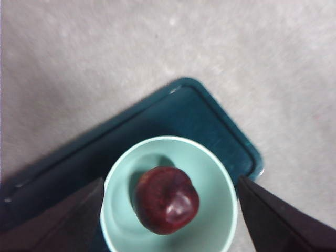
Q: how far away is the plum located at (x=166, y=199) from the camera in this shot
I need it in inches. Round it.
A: 8
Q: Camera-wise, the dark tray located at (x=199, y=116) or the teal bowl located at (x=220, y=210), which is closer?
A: teal bowl
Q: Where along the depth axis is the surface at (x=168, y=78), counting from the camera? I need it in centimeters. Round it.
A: 32
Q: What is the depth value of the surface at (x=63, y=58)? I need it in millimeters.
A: 295
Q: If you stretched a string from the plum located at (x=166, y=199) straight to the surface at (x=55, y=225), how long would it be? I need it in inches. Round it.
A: 5
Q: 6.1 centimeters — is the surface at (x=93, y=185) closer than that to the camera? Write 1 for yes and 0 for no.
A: 0
